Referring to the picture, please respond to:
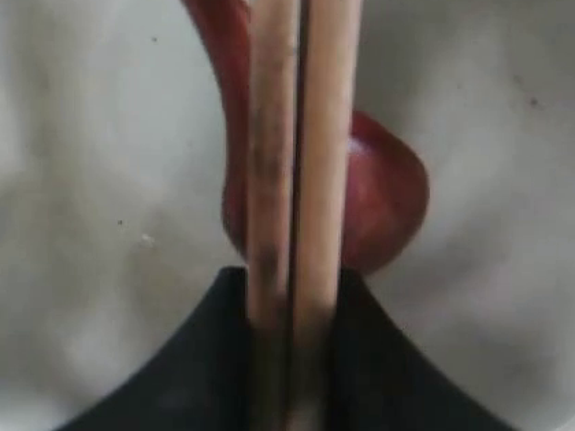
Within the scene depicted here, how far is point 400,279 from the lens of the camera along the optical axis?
0.159 metres

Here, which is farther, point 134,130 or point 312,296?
point 134,130

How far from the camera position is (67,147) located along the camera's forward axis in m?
0.141

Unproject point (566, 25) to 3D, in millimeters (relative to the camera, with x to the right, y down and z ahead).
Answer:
(49, -34, 119)

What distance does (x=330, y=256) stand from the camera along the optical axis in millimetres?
95

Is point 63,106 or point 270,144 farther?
point 63,106

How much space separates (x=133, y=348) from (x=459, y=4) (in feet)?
0.322

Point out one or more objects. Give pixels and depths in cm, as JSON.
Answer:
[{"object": "dark red wooden spoon", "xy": [381, 199], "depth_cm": 12.8}, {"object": "white bowl", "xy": [545, 93], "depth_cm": 13.3}]

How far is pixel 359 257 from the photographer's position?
136mm

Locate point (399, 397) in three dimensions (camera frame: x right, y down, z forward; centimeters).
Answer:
(1.2, 2.0, 7.8)

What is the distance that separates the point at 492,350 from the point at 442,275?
0.81 inches

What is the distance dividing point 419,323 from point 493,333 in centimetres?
1.7

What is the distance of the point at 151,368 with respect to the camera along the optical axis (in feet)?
0.273

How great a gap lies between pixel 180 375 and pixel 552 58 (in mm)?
92

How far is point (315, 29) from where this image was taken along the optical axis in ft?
0.273

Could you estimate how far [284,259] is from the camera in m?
0.095

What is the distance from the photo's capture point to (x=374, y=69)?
143 millimetres

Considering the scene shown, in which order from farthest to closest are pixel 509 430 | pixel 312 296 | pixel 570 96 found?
1. pixel 570 96
2. pixel 312 296
3. pixel 509 430
